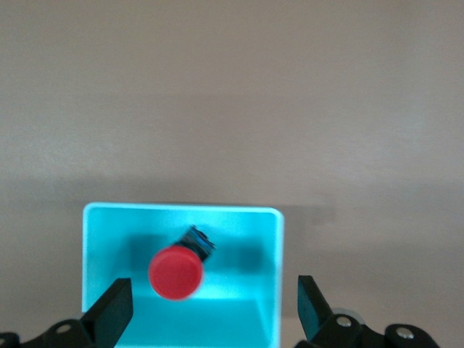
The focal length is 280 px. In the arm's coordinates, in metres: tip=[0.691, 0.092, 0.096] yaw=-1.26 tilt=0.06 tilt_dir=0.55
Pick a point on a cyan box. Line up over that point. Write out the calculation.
Cyan box: at (233, 311)
Going straight down, the gripper lands at: (225, 239)
Error right in the image ≈ 0.006 m
Error up in the image ≈ -0.062 m
Image right, in the arm's axes = (cos(yaw), sin(yaw)) = (cos(-1.26), sin(-1.26)) = (0.306, -0.952)
Image up, in the arm's axes = (-sin(yaw), cos(yaw)) = (0.952, 0.306)
Move = error right · image right + error up · image up = 0.006 · (0.306, -0.952) + (-0.062) · (0.952, 0.306) = (-0.057, -0.025) m
Target = tip + move = (0.691, 0.092) + (-0.057, -0.025) = (0.634, 0.067) m
Length of the move = √((-0.057)² + (-0.025)²) = 0.062 m
Lined up already (within 0.02 m)? 0.062 ≥ 0.02, so no
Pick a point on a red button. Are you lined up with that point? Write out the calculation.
Red button: at (176, 267)
Going straight down, the gripper lands at: (225, 239)
Error right in the image ≈ -0.029 m
Error up in the image ≈ 0.000 m
Image right, in the arm's axes = (cos(yaw), sin(yaw)) = (cos(-1.26), sin(-1.26)) = (0.306, -0.952)
Image up, in the arm's axes = (-sin(yaw), cos(yaw)) = (0.952, 0.306)
Move = error right · image right + error up · image up = -0.029 · (0.306, -0.952) + 0.000 · (0.952, 0.306) = (-0.009, 0.028) m
Target = tip + move = (0.691, 0.092) + (-0.009, 0.028) = (0.682, 0.120) m
Length of the move = √((-0.009)² + 0.028²) = 0.029 m
Lined up (within 0.02 m)? 0.029 ≥ 0.02, so no
